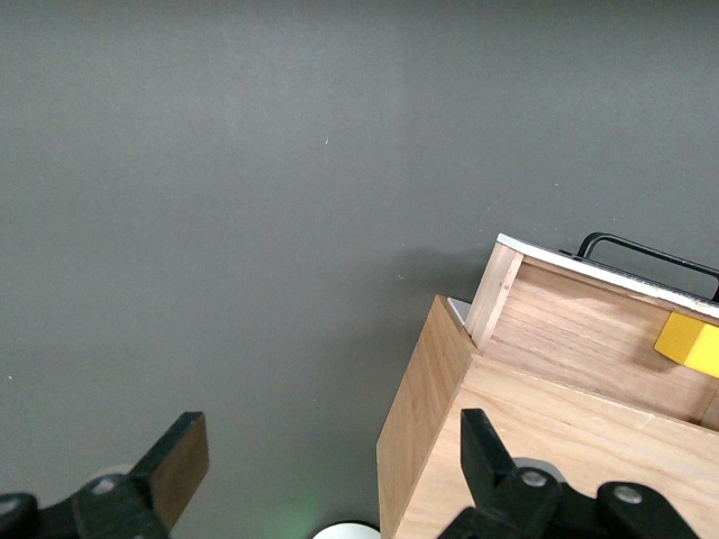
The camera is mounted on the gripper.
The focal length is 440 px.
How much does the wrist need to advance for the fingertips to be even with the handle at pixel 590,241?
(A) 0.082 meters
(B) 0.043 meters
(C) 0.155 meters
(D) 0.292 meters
D
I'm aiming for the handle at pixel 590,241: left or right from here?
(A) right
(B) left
A
